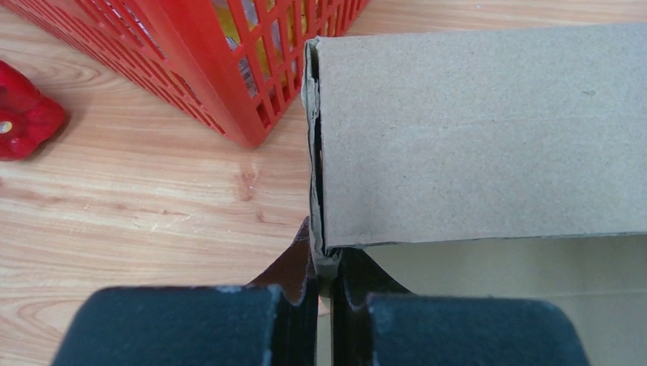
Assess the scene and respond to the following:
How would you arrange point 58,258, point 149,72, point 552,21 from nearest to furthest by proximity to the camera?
point 149,72, point 58,258, point 552,21

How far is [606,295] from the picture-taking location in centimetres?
22.6

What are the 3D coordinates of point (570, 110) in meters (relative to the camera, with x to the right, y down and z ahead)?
(0.067, -0.021, 0.090)

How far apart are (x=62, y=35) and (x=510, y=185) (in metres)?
0.356

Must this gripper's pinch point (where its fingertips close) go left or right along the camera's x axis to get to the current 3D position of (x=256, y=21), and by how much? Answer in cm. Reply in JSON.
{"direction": "left", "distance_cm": 3.7}

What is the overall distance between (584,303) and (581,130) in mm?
198

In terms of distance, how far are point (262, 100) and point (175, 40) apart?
94 millimetres

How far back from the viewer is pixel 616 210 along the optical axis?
8.3cm

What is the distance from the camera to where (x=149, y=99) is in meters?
0.295

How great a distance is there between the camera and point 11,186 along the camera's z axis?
0.883 feet

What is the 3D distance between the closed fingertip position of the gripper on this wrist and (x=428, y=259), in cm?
11.6

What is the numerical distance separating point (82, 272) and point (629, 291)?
0.396 meters

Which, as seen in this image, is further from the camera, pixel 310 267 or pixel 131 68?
pixel 131 68

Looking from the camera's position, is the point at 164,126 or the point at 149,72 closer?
the point at 149,72

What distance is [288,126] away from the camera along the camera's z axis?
0.284 m

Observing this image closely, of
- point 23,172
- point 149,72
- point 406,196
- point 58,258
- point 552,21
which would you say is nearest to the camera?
point 406,196

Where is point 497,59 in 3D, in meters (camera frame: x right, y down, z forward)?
(0.049, -0.037, 0.095)

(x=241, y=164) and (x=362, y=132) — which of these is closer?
(x=362, y=132)

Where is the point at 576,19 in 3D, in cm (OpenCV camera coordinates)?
(24.3, -16.4, 32.0)

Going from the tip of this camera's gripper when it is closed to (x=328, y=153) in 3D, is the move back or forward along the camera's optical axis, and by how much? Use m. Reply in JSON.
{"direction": "back", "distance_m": 0.062}

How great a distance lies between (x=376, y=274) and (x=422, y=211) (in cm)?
2.1

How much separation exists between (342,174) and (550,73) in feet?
0.220

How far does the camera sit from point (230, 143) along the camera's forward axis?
11.00 inches

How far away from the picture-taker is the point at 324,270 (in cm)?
8.9

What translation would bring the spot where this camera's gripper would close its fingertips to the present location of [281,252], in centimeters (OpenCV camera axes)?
(-3.5, 3.2, 9.9)

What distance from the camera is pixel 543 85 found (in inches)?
3.64

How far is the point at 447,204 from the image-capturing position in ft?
0.273
